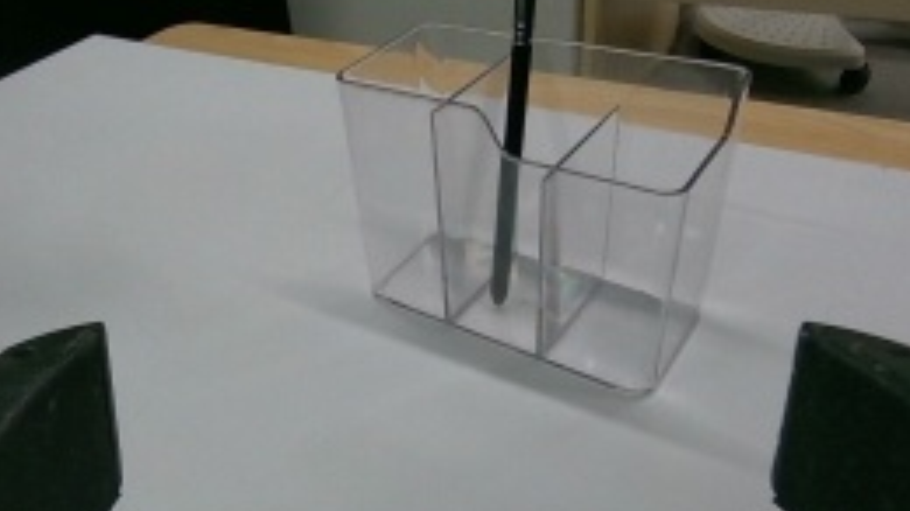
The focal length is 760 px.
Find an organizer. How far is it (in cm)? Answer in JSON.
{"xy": [621, 159], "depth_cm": 28.0}
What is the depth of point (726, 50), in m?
1.742
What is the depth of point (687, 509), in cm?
23.4
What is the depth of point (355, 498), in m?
0.252
